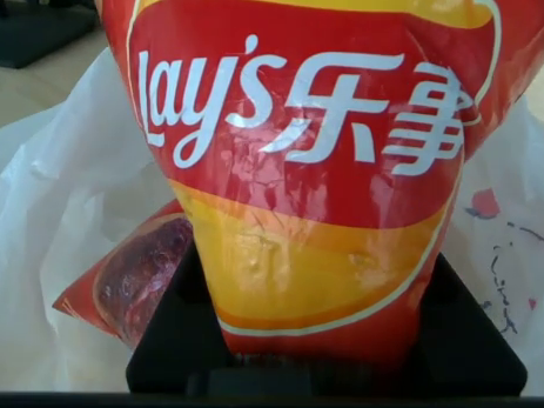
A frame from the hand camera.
[INFO] the spot at <458, 59> camera range: 6.0 centimetres.
[INFO] nearer to lens (the spot at <363, 286> / the spot at <58, 129>): The spot at <363, 286>.
[INFO] distance between the spot at <458, 59> and the spot at <94, 33>: 55.7 centimetres.
[INFO] more distant: the spot at <94, 33> or the spot at <331, 158>: The spot at <94, 33>.
